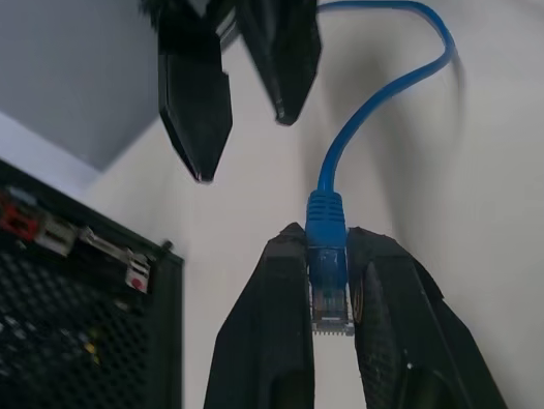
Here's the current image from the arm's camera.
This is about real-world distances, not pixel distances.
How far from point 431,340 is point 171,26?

That's roughly 15.1 centimetres.

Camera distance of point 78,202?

Roughly 28.7 centimetres.

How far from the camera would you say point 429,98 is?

It's about 21.0 centimetres away.

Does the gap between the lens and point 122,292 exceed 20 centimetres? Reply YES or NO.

YES

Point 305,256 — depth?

Estimated at 8.6 centimetres.

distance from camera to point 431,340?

It's about 6.1 centimetres away.

